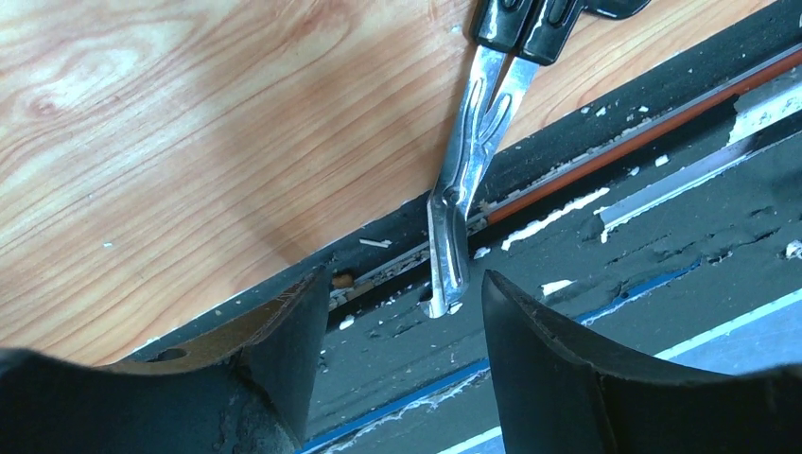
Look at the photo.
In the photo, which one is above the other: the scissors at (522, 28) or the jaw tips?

The scissors at (522, 28).

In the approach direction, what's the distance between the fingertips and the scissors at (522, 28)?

About 1.1 in.

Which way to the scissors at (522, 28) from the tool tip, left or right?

Right.

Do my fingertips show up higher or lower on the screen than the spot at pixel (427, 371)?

Higher.

